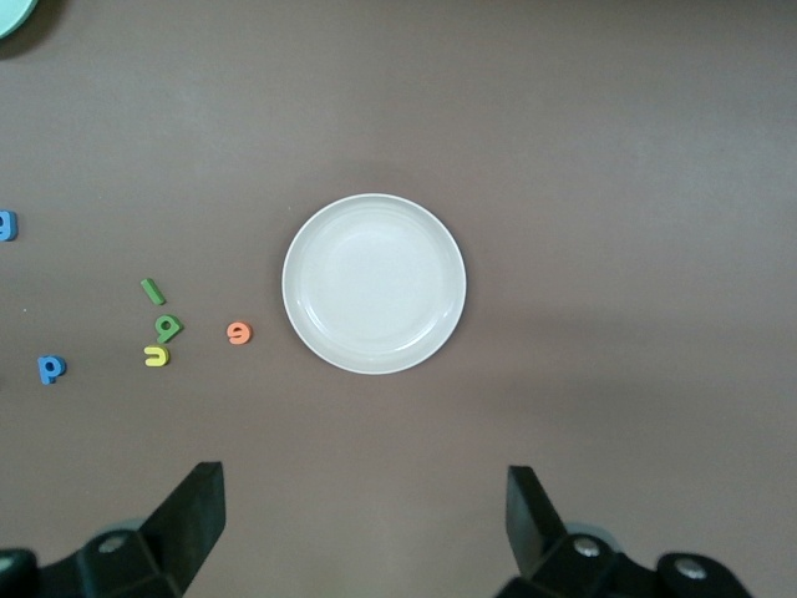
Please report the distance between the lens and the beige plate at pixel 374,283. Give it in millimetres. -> Approximately 541 mm.
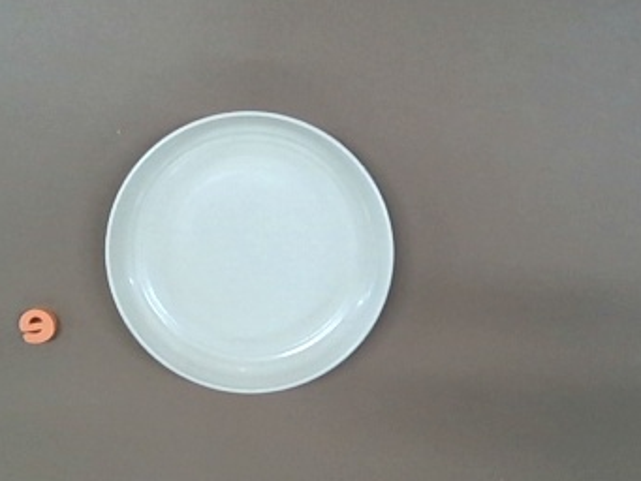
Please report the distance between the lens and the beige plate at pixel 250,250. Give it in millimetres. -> Approximately 522 mm.
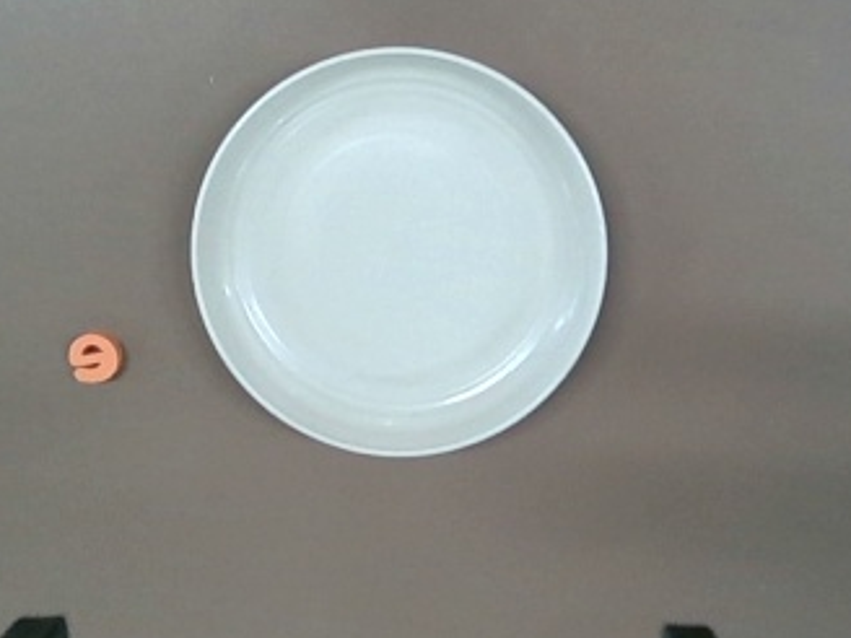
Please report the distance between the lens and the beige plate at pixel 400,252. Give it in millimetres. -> Approximately 500 mm.
